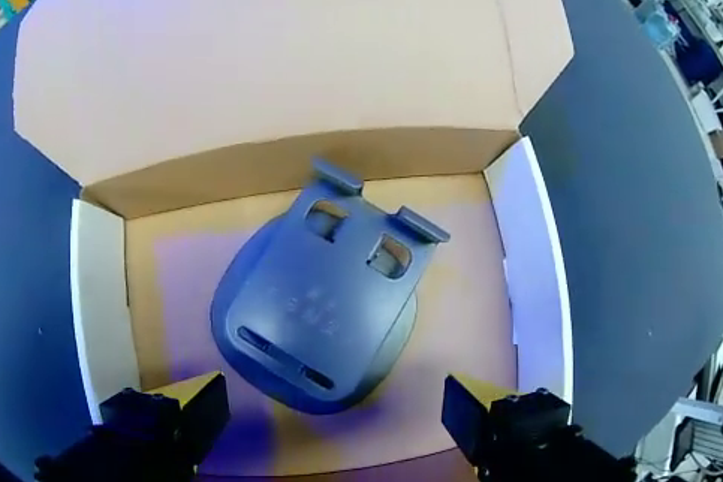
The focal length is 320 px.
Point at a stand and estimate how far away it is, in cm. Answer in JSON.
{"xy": [316, 312], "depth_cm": 11.0}
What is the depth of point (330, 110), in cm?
9.8
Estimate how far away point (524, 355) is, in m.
0.123
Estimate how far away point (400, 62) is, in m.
0.091
